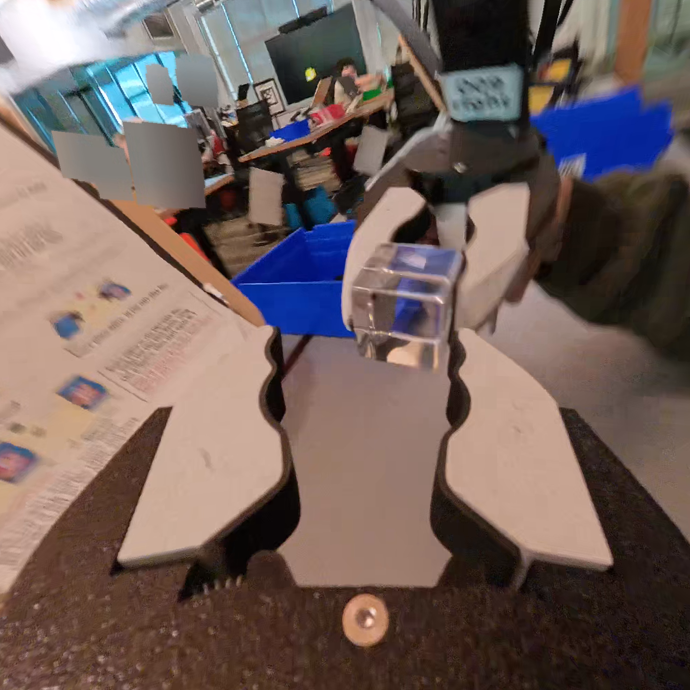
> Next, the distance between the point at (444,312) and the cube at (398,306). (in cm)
1.8 cm
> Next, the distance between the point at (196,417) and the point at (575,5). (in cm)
632.7 cm
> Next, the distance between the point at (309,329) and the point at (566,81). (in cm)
84.8 cm
